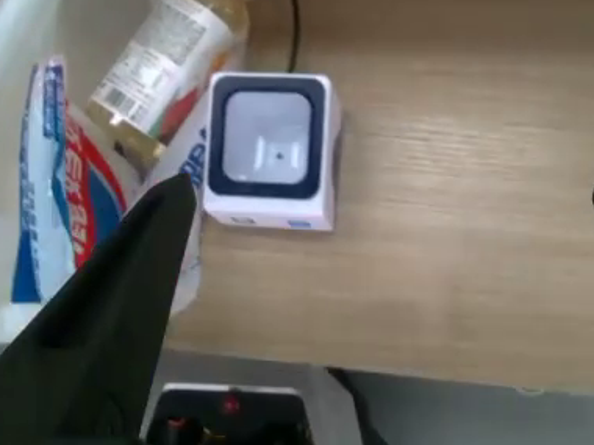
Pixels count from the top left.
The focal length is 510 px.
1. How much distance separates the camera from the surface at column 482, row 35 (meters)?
Roughly 0.353 meters.
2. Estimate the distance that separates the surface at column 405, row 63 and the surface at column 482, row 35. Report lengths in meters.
Roughly 0.059 meters.
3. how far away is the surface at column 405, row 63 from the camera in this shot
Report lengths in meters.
Roughly 0.360 meters.
